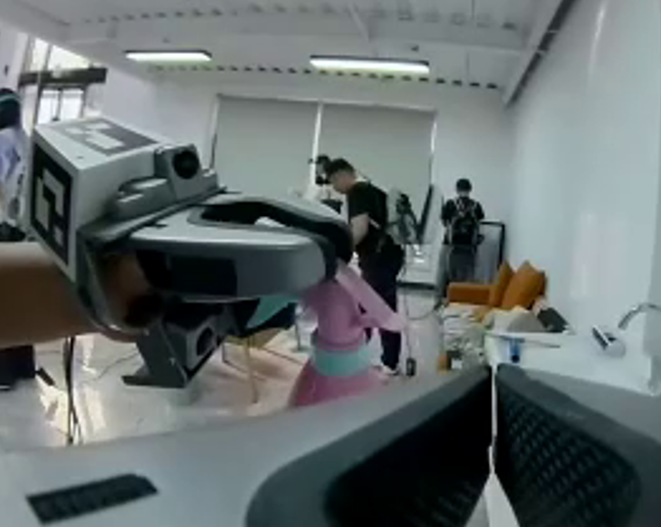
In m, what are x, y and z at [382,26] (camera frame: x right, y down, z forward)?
(0.301, -1.968, 2.846)

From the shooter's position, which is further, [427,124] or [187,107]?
[187,107]

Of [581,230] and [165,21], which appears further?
[165,21]

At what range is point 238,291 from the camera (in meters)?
0.200

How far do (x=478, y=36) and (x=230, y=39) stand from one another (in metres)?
2.413

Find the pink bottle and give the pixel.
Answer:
(346,321)

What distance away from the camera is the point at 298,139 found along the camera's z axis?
4.492 m

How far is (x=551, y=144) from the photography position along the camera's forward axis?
216.1 cm

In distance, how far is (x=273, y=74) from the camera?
4445 millimetres

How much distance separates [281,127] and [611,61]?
12.781ft

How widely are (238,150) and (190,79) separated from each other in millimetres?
1176

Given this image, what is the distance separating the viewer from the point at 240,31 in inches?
128.01

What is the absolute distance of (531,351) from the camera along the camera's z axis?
3.750ft

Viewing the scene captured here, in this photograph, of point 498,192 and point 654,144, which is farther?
point 498,192

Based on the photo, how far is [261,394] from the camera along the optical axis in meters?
2.381

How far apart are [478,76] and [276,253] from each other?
167.21 inches

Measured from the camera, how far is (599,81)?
129.7cm

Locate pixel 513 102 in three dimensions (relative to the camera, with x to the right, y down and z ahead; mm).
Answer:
(1927, -1779, 3596)
